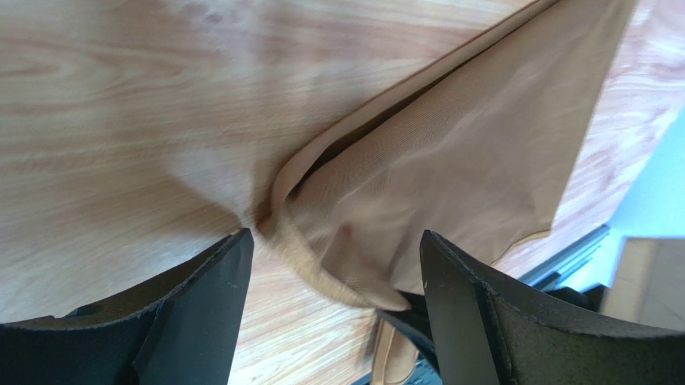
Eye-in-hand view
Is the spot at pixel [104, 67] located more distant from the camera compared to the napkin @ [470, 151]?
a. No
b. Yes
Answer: a
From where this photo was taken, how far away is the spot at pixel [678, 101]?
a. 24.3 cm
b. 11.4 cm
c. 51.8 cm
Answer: c
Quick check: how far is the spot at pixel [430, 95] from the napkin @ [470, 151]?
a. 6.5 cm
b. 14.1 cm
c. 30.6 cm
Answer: a
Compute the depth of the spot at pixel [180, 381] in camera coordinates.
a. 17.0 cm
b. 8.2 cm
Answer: b
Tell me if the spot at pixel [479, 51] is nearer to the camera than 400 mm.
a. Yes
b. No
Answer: a
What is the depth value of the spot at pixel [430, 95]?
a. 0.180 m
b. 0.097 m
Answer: a
